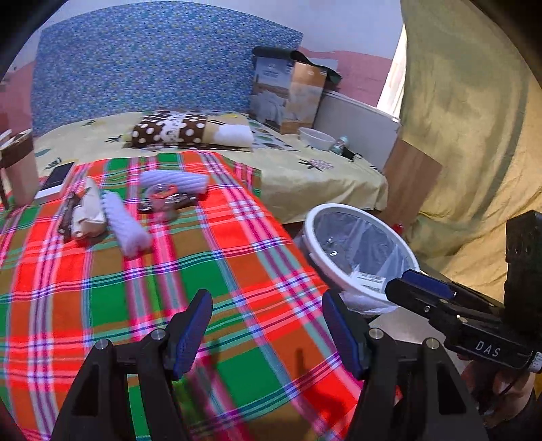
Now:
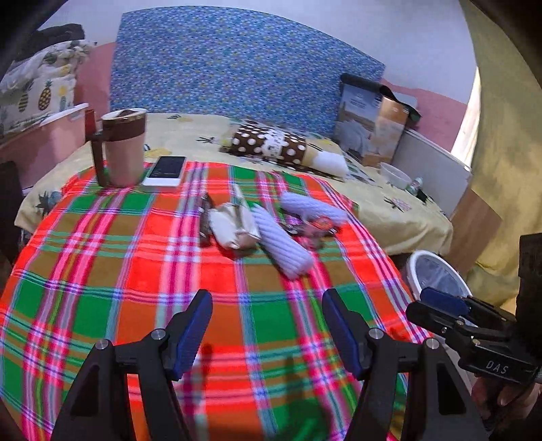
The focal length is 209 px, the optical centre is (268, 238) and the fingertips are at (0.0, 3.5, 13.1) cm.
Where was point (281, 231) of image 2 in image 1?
[122, 210]
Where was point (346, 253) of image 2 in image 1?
[206, 220]
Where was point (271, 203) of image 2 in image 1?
[137, 185]
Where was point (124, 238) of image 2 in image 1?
[17, 250]
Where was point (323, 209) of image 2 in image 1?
[179, 179]
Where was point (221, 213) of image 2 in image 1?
[81, 207]
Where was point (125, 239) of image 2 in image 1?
[17, 251]
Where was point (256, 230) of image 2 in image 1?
[101, 215]
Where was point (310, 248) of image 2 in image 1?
[161, 222]
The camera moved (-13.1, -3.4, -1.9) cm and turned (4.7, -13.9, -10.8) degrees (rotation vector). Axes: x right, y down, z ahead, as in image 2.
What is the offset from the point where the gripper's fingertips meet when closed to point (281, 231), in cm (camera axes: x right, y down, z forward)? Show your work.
Match in image 1: (122, 210)
Lens distortion: too large to triangulate
Depth ≈ 26.0 cm
Right of the camera = (x - centre x) · depth / focal length = (281 - 268) · 26.0 / 209 = 1.6 cm
Down from the camera = (y - centre y) · depth / focal length = (231 - 238) · 26.0 / 209 = -0.9 cm
From the fingertips = (right, down, depth) - fingertips = (1.6, -0.9, 26.0) - (0.0, 3.5, 13.1) = (1.6, -4.4, 12.9) cm
Between the fingers? no
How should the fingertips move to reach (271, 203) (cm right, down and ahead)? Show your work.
Match in image 1: (137, 185)
Lens distortion: too large to triangulate
Depth ≈ 36.2 cm
Right of the camera = (x - centre x) · depth / focal length = (271 - 268) · 36.2 / 209 = 0.5 cm
Down from the camera = (y - centre y) · depth / focal length = (203 - 238) · 36.2 / 209 = -6.1 cm
From the fingertips = (right, down, depth) - fingertips = (0.5, -6.1, 36.2) - (0.0, 3.5, 13.1) = (0.5, -9.6, 23.1) cm
Between the fingers? no
